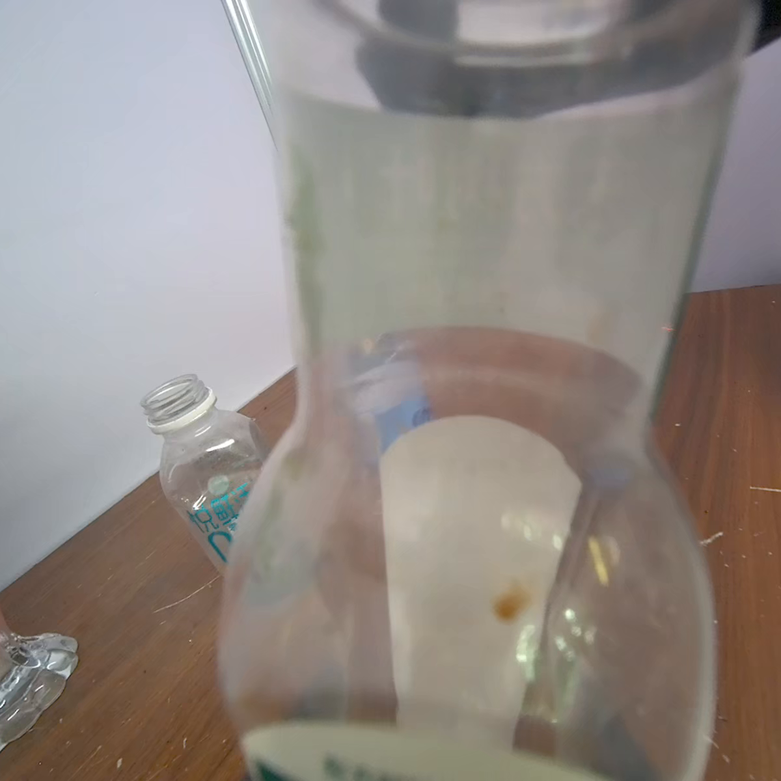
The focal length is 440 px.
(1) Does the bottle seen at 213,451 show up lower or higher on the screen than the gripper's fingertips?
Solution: higher
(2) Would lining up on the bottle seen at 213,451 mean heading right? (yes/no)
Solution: no
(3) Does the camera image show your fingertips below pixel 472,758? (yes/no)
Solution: no
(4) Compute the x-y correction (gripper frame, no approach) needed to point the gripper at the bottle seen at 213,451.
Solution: left: 13.9 centimetres, down: 4.8 centimetres
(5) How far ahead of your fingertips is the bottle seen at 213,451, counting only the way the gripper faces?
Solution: 17.3 centimetres
